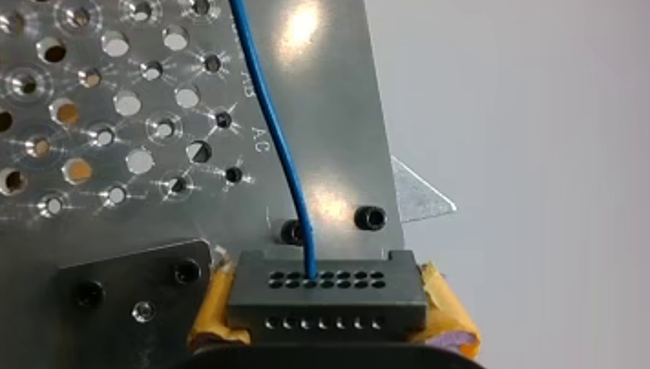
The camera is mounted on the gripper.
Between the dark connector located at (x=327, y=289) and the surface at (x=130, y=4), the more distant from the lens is the surface at (x=130, y=4).
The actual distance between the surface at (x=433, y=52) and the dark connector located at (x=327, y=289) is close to 160 millimetres.
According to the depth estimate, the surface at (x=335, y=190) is 209 millimetres from the camera.
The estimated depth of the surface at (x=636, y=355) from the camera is 290 millimetres.
